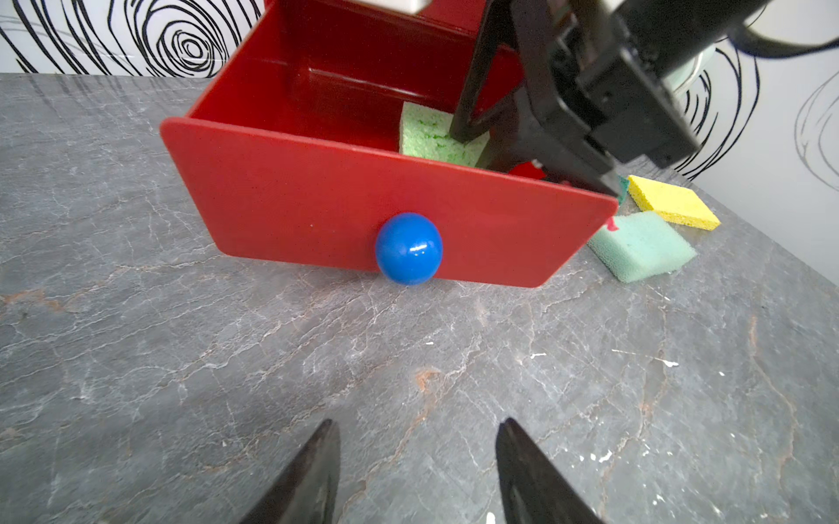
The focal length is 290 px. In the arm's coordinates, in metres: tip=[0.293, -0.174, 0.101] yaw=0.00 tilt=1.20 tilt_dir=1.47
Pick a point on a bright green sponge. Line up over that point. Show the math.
Bright green sponge: pixel (645, 249)
Spot straight below the gripper: (374, 475)
Error right in the image ≈ 0.274 m
Error up in the image ≈ 0.197 m
Image right, in the arm's axes = (cos(yaw), sin(yaw)) = (cos(0.00), sin(0.00)) = (1.000, 0.000)
Image up, in the arm's axes = (-sin(yaw), cos(yaw)) = (0.000, 1.000)
Move = error right * image right + error up * image up = 0.274 * (1.000, 0.000) + 0.197 * (0.000, 1.000) = (0.274, 0.197) m
Target = tip + move = (0.293, -0.174) + (0.274, 0.197) = (0.567, 0.023) m
Length of the move = sqrt(0.274^2 + 0.197^2) = 0.337 m
Lined up to begin with (within 0.02 m)? 0.337 >= 0.02, so no
